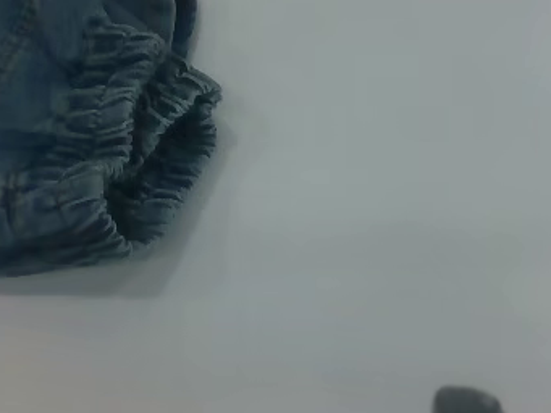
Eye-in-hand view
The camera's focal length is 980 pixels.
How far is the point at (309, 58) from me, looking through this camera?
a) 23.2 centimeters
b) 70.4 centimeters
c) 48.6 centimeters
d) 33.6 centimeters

c) 48.6 centimeters

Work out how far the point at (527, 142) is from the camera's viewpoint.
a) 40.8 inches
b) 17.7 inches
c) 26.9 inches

b) 17.7 inches

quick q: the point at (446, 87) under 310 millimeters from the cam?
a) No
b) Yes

a) No

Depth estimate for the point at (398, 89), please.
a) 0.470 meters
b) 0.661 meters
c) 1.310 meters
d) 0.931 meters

a) 0.470 meters

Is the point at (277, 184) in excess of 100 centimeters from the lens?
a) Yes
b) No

b) No

